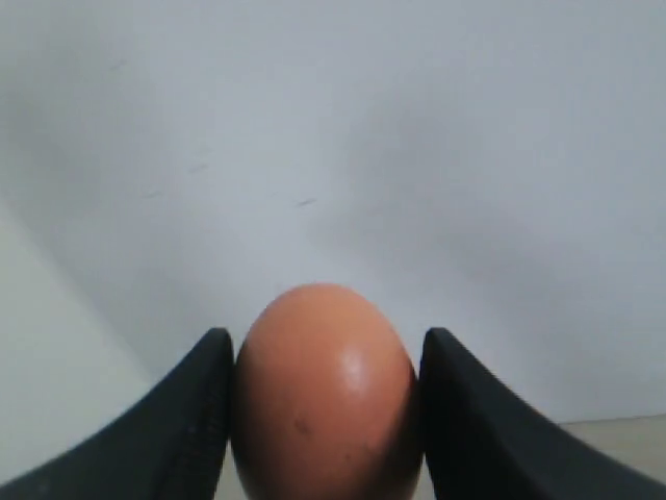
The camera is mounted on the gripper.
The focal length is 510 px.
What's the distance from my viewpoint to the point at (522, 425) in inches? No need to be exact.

roughly 3 in

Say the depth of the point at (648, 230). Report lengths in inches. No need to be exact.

roughly 16 in

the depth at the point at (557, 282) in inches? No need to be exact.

roughly 18 in

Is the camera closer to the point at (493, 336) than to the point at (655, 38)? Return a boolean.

false

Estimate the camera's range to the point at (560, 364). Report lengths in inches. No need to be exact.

roughly 20 in

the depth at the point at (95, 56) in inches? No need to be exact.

roughly 20 in

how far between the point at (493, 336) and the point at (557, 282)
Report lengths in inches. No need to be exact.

roughly 4 in

